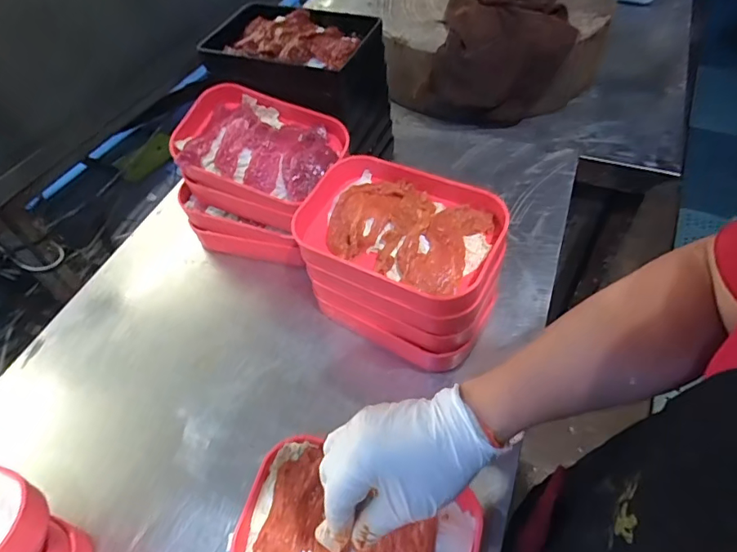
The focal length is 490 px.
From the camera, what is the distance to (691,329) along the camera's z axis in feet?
1.055

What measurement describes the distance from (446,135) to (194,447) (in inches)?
21.49

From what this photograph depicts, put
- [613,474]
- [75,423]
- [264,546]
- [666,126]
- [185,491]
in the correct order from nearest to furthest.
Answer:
[613,474], [264,546], [185,491], [75,423], [666,126]

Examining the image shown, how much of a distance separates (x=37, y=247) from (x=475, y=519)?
1.137 metres

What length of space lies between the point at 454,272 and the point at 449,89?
400mm

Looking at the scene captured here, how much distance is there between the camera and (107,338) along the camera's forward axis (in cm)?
57.8

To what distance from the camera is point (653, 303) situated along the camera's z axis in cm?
32.3

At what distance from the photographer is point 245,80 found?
55.5cm

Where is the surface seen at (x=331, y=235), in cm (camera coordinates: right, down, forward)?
(-3.6, -4.0, 47.4)

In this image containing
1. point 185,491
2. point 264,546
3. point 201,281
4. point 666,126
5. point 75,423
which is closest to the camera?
point 264,546

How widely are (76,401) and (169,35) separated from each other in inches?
59.51

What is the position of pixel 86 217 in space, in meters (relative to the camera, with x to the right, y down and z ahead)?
(-0.843, -0.175, 1.449)

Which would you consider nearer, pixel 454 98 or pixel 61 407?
pixel 61 407

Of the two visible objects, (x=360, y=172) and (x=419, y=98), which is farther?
(x=419, y=98)

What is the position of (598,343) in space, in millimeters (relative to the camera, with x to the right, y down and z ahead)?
(157, 46, 332)

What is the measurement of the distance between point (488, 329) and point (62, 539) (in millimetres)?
431

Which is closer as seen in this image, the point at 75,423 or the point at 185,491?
the point at 185,491

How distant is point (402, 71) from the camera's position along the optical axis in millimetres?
741

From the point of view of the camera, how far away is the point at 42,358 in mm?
551

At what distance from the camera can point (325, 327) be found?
54.7 cm

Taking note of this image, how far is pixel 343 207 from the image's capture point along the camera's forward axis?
18.69 inches

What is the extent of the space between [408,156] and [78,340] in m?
0.492

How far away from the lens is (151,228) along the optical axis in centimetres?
66.8
